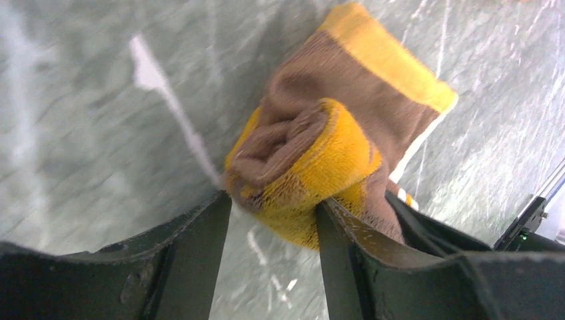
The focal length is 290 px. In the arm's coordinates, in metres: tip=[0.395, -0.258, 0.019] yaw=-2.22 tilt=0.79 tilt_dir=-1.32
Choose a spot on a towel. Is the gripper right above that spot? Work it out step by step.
Towel: at (356, 103)
Where the gripper would land: (269, 195)
Offset right in the picture ≈ 0.048 m
Offset up in the picture ≈ 0.045 m
Picture right, in the arm's axes = (cos(yaw), sin(yaw)) = (cos(-2.22), sin(-2.22)) = (-0.605, -0.797)
Picture up, in the arm's axes = (-sin(yaw), cos(yaw)) = (0.797, -0.605)
Move = offset right · picture right + offset up · picture up = 0.048 · (-0.605, -0.797) + 0.045 · (0.797, -0.605) = (0.007, -0.065) m
New position = tip + move = (0.395, -0.258) + (0.007, -0.065) = (0.402, -0.323) m
Distance to move = √(0.007² + (-0.065)²) = 0.065 m
Lined up (within 0.02 m)? 0.065 ≥ 0.02, so no
